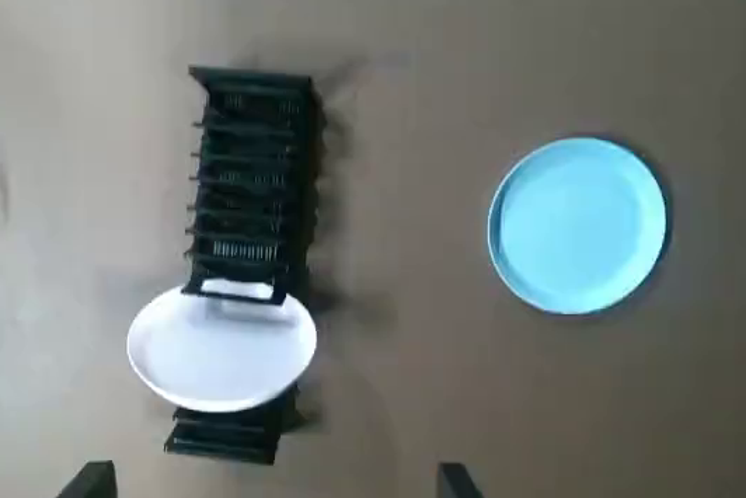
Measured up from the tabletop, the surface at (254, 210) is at 43 millimetres.
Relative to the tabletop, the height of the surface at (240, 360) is 96 millimetres.
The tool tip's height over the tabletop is 468 millimetres.
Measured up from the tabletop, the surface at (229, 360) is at 98 millimetres.
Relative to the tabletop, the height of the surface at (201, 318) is 51 millimetres.
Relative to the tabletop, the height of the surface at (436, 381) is 0 millimetres.
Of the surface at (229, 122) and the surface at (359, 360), the surface at (359, 360) is lower.
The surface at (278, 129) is 38 millimetres above the tabletop.
